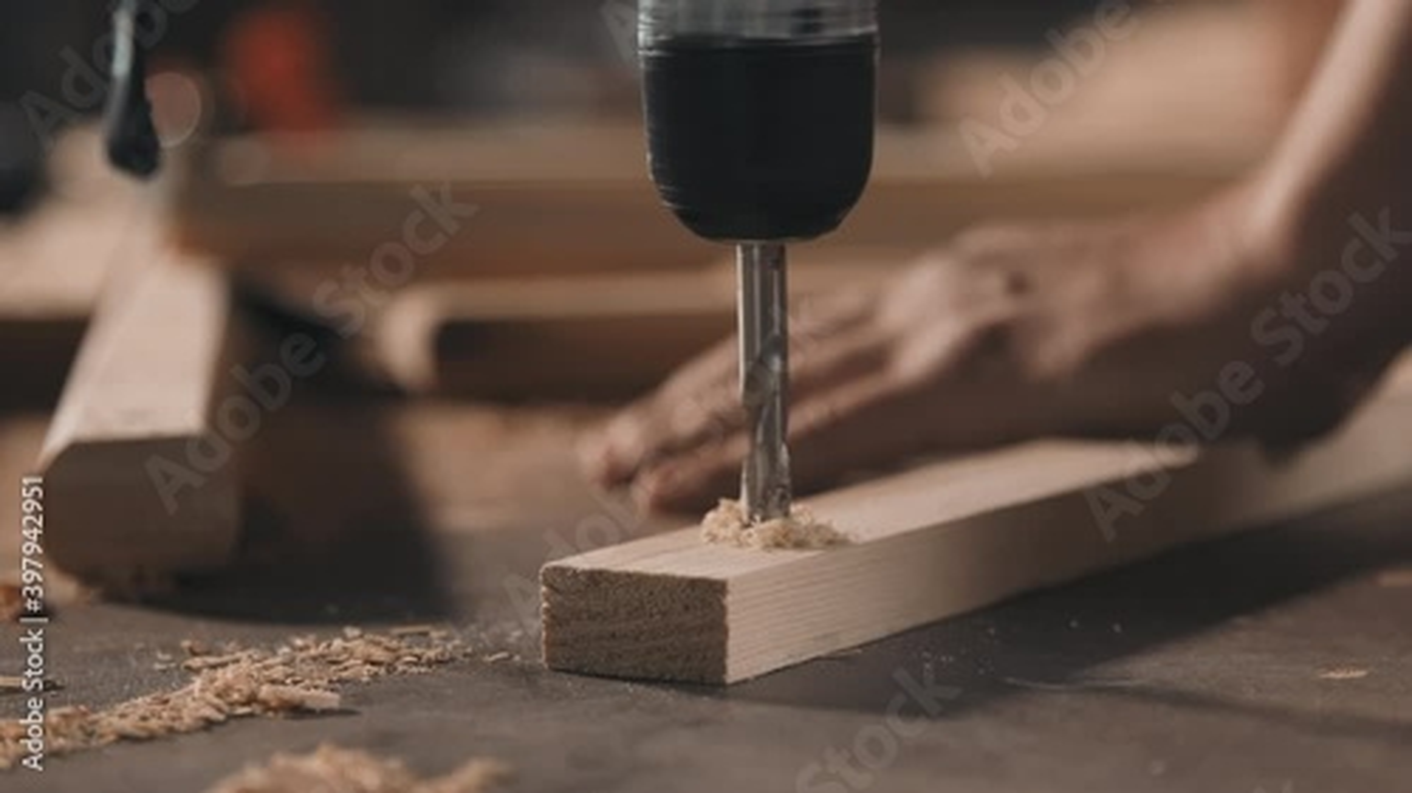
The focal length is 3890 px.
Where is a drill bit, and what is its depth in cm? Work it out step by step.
Position in the image: (763, 382)
Edge pixels: (761, 244), (766, 517)
Size in the image = sqrt((766 - 761)^2 + (517 - 244)^2) = 273 px
Actual size: about 5.1 cm
Distance from the camera = focal length * actual size / size in the image = 3890 * 5.1 / 273 = 72.7 cm
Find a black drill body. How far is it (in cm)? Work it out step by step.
Position in the image: (761, 134)
Edge pixels: (648, 134), (871, 131)
Size in the image = sqrt((871 - 648)^2 + (134 - 131)^2) = 223 px
Actual size: about 4.0 cm
Distance from the camera = focal length * actual size / size in the image = 3890 * 4.0 / 223 = 69.8 cm
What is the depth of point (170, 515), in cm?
79.8
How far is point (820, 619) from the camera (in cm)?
72.4
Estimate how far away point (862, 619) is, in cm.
73.3
